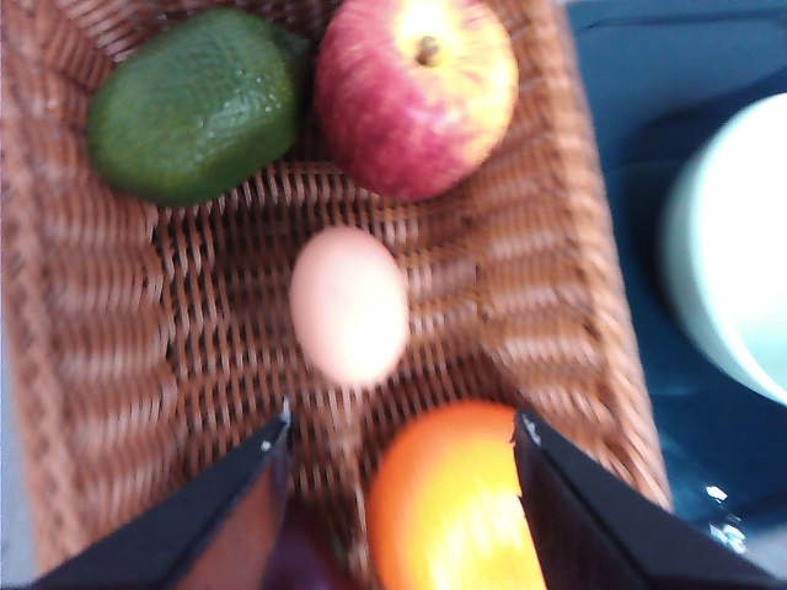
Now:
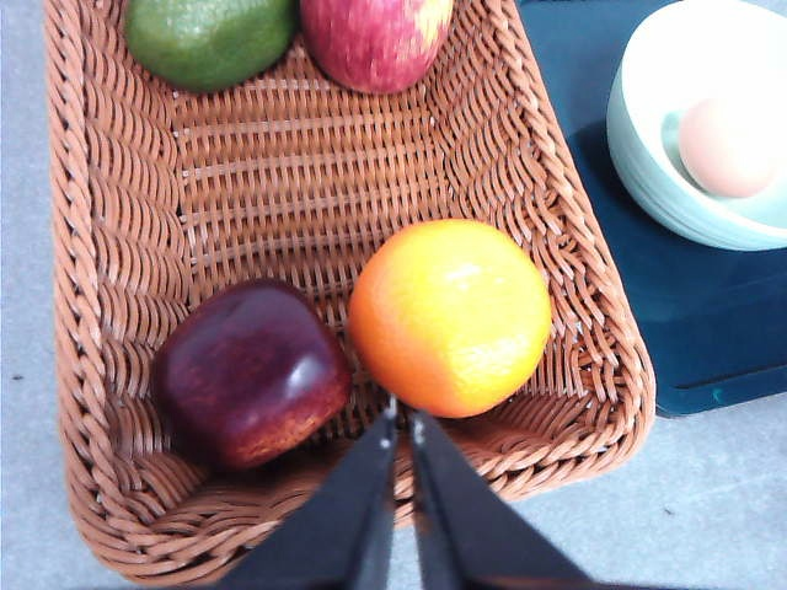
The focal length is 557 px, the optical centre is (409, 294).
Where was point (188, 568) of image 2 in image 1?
out of view
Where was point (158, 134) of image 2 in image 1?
[138, 263]
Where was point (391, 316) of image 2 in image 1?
[416, 562]
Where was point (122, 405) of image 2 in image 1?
out of view
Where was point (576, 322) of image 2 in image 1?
hidden
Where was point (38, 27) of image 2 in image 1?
out of view
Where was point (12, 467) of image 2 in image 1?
out of view
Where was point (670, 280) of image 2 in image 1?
[704, 400]
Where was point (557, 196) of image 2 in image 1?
[608, 385]
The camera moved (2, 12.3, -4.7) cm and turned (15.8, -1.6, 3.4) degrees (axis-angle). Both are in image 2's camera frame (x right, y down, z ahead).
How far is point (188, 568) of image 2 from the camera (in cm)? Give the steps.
Same point in image 1: out of view, so can't triangulate
Depth by eye ≈ 15.8 cm
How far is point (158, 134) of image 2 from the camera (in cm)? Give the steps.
Same point in image 1: (138, 263)
Lens distortion: small
Corrected for the turn = (138, 263) rotated by (-15.8, 1.6, -3.4) degrees = (153, 434)
Parallax in y = 434 - 134 = 300 px
Pixels from centre = 434 - 294 = 140 px
Depth = (focal length × move down - pixels from centre × move ahead) / parallax = (557 × 12.3 - 140 × (-4.7)) / 300 = (6851.1 - (-658)) / 300 = 7509.1 / 300 = 25.0 cm
